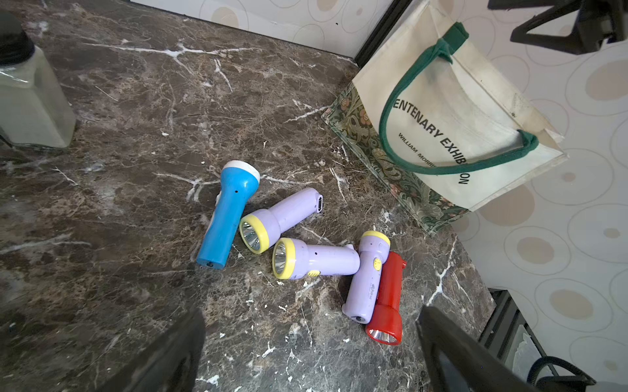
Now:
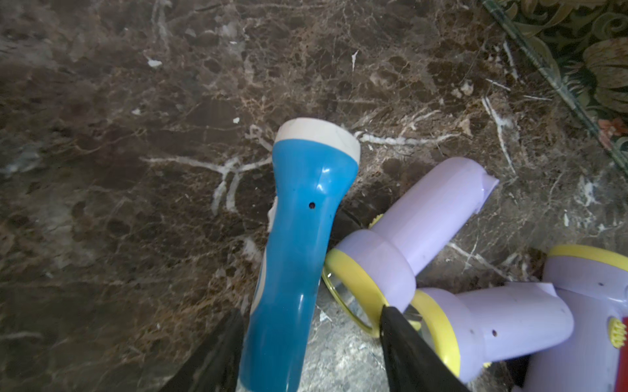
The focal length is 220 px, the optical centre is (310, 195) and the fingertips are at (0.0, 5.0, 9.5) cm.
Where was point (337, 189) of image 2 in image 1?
[249, 187]
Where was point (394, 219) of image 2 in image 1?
[276, 206]
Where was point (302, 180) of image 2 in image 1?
[232, 180]
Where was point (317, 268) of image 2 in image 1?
[238, 217]
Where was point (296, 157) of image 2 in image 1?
[230, 172]
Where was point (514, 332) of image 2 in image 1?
[326, 256]
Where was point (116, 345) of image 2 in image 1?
[128, 254]
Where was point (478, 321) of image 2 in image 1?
[309, 248]
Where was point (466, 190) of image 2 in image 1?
[309, 199]
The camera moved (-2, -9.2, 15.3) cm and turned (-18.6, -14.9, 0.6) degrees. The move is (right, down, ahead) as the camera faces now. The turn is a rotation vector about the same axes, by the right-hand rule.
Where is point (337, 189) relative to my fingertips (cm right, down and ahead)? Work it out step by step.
In image 1: (249, 187)
Lens distortion: small
Corrected for the turn = (249, 187) rotated by (18.6, 14.9, -0.6) degrees = (306, 114)
Parallax in y = 114 − 189 = -75 px
Pixels from centre = 114 − 195 = -81 px
Depth = (focal length × move down − pixels from centre × move ahead) / parallax = (220 × (-9.2) − (-81) × 15.3) / (-75) = (-2024 − (-1239.3)) / (-75) = -784.7 / (-75) = 10.5 cm
Right of the camera = (x − centre x) × depth / focal length = (337 − 310) × 10.5 / 220 = 1.3 cm
Down from the camera = (y − centre y) × depth / focal length = (189 − 195) × 10.5 / 220 = -0.3 cm
From the fingertips = (right, down, depth) − fingertips = (1.3, -0.3, 10.5) − (0.0, 5.0, 9.5) = (1.3, -5.3, 1.0) cm
Between the fingers? no
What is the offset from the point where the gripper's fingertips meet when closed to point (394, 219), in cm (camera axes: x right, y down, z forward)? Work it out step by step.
In image 1: (276, 206)
Lens distortion: small
Corrected for the turn = (276, 206) rotated by (18.6, 14.9, -0.6) degrees = (334, 133)
Parallax in y = 133 − 219 = -86 px
Pixels from centre = 133 − 195 = -62 px
Depth = (focal length × move down − pixels from centre × move ahead) / parallax = (220 × (-9.2) − (-62) × 15.3) / (-86) = (-2024 − (-948.6)) / (-86) = -1075.4 / (-86) = 12.5 cm
Right of the camera ≈ 4.7 cm
Down from the camera ≈ 1.2 cm
From the fingertips = (right, down, depth) − fingertips = (4.7, 1.2, 12.5) − (0.0, 5.0, 9.5) = (4.7, -3.8, 3.0) cm
Between the fingers? no
